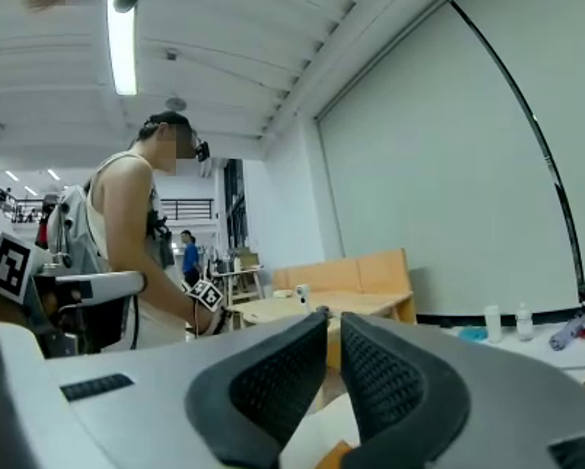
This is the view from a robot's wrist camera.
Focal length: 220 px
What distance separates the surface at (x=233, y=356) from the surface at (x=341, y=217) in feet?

6.7

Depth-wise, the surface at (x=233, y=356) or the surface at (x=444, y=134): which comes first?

surface at (x=233, y=356)

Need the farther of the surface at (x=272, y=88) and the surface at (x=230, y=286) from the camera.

surface at (x=230, y=286)

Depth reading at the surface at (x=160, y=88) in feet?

6.1

